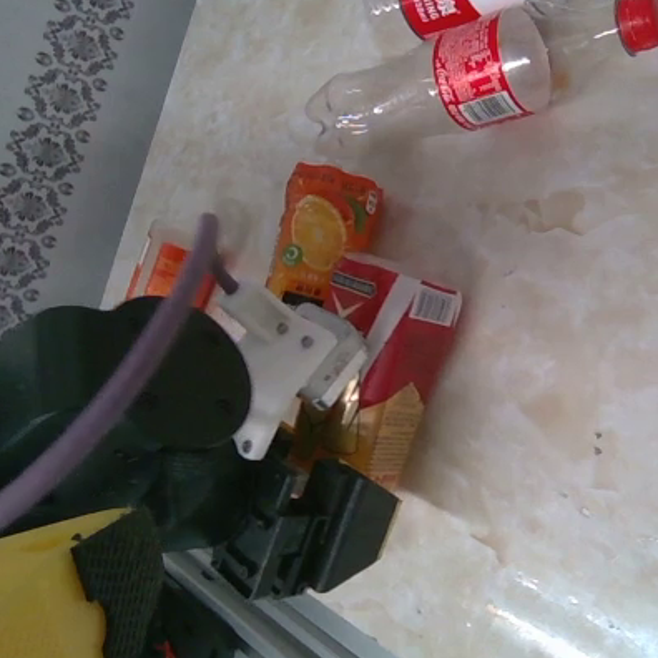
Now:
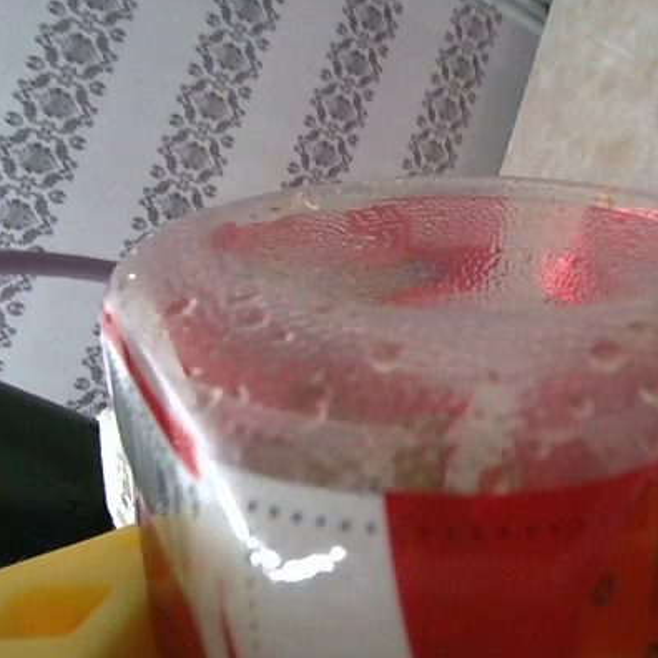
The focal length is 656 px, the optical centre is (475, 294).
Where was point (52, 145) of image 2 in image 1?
out of view
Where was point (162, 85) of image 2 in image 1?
out of view
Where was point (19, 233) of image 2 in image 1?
out of view
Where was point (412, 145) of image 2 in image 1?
out of view
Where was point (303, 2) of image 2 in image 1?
out of view
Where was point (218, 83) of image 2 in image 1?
out of view
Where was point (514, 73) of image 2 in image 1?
out of view
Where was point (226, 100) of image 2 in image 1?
out of view
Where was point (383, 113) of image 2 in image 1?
out of view
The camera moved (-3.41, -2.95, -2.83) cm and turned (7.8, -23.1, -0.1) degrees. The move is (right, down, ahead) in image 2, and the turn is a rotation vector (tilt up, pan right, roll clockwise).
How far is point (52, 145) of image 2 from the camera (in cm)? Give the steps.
Match in image 1: out of view, so can't triangulate
Depth by eye ≈ 65.3 cm
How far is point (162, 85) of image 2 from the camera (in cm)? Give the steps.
Match in image 1: out of view, so can't triangulate
Depth by eye ≈ 69.8 cm
